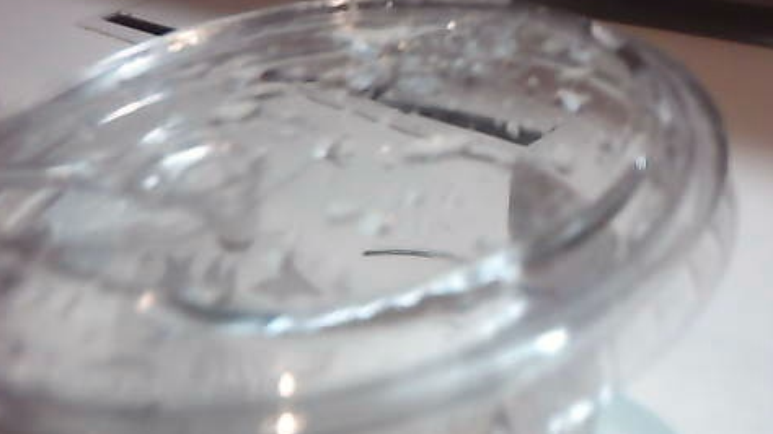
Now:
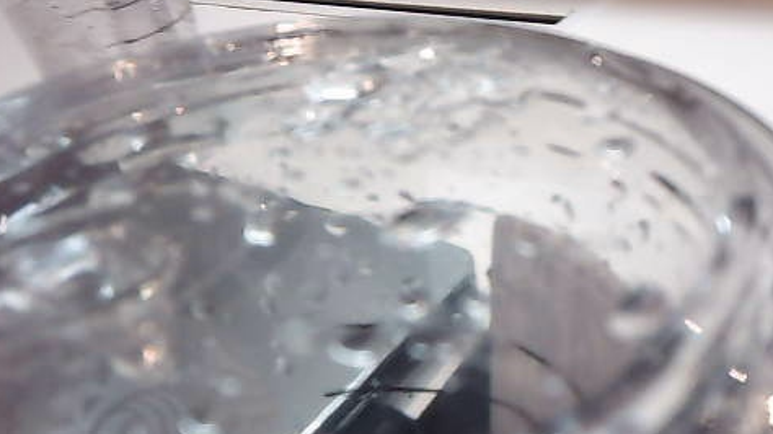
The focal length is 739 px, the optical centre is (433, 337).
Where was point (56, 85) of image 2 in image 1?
out of view
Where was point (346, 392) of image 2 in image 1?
out of view
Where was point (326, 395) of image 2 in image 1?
out of view
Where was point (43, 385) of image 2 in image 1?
out of view
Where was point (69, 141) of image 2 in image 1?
out of view
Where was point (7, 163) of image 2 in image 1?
out of view
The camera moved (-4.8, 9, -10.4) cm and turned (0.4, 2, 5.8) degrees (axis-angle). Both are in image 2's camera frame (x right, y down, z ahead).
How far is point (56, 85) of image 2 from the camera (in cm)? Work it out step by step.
In image 1: out of view, so can't triangulate
Depth ≈ 33.6 cm
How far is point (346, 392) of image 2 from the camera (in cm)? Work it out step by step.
In image 1: out of view, so can't triangulate
Depth ≈ 20.9 cm
